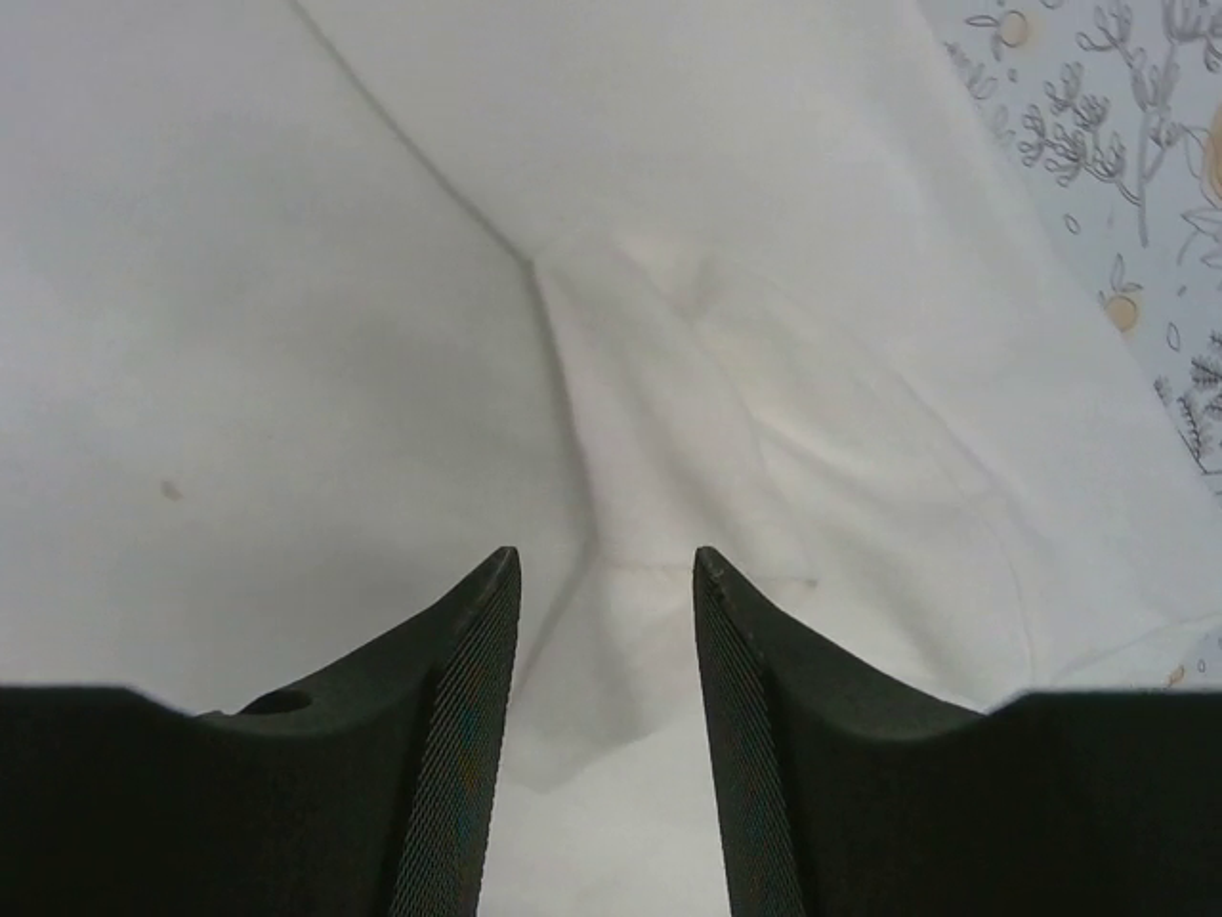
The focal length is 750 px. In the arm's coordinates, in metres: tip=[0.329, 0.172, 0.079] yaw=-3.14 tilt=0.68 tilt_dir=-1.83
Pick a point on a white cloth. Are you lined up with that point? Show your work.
White cloth: at (287, 402)
Where the gripper would land if it went straight down: (562, 489)
Gap right in the image ≈ -0.069 m
Gap up in the image ≈ 0.026 m
Image right, in the arm's axes = (cos(yaw), sin(yaw)) = (cos(-3.14), sin(-3.14)) = (-1.000, -0.002)
Image up, in the arm's axes = (-sin(yaw), cos(yaw)) = (0.002, -1.000)
Move = gap right · image right + gap up · image up = -0.069 · (-1.000, -0.002) + 0.026 · (0.002, -1.000) = (0.069, -0.026) m
Target = tip + move = (0.329, 0.172) + (0.069, -0.026) = (0.398, 0.146) m
Length of the move = √(0.069² + (-0.026)²) = 0.074 m
Lined up (within 0.02 m)? 0.074 ≥ 0.02, so no
